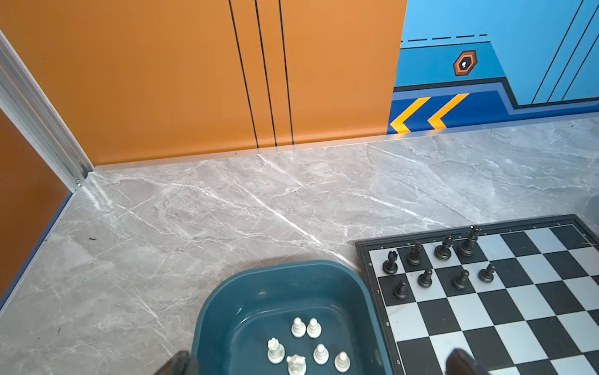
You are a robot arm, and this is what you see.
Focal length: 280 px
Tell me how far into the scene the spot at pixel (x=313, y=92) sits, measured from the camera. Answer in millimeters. 539 mm.
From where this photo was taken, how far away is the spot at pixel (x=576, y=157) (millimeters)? 482 mm.
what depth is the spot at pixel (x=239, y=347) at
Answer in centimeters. 30.0 cm.
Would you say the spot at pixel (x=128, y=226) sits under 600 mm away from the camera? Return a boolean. True
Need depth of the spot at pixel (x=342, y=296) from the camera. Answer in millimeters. 302 mm.
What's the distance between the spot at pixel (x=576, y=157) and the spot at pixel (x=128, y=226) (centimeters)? 77.2 cm.
